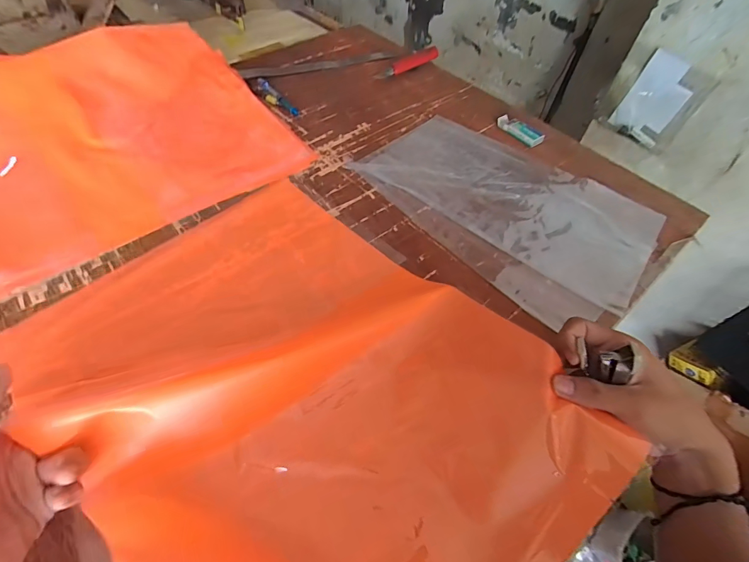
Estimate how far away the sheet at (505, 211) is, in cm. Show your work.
Edges: (349, 162), (630, 301)
True span: about 43.5 cm
Span in the image = sqrt((630 - 349)^2 + (301 - 162)^2) = 313 px
Focal length: about 370 px
Depth = focal length * true span / span in the image = 370 * 43.5 / 313 = 51.4 cm
